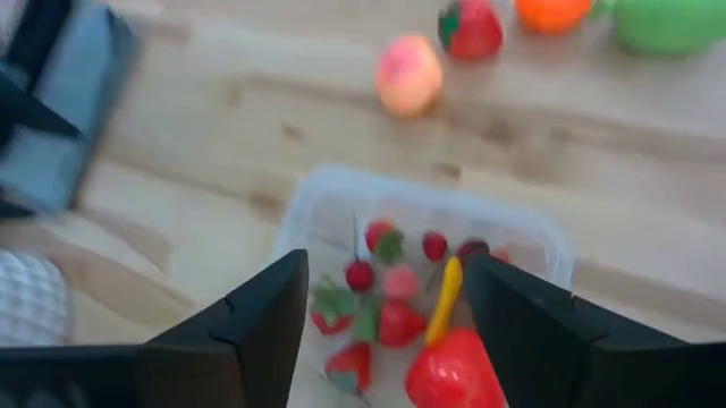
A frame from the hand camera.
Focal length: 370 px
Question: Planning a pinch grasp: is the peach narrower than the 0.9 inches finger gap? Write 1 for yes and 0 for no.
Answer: 0

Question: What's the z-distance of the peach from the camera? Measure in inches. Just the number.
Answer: 10

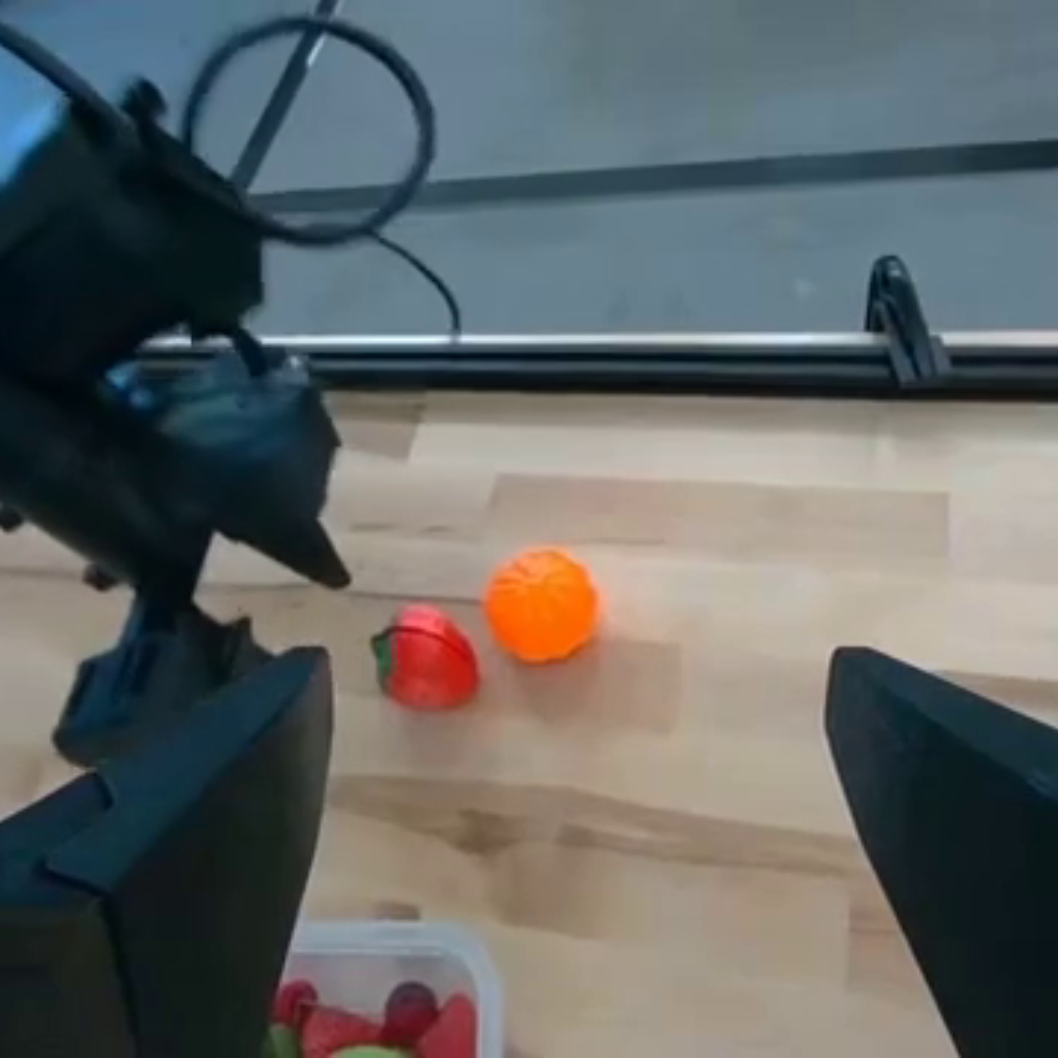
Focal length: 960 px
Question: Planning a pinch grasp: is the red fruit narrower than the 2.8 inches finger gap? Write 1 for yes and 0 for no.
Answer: 1

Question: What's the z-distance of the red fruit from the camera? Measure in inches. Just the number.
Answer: 17

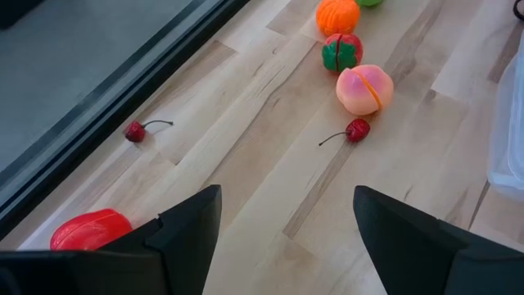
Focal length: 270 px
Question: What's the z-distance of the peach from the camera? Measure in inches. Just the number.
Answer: 10

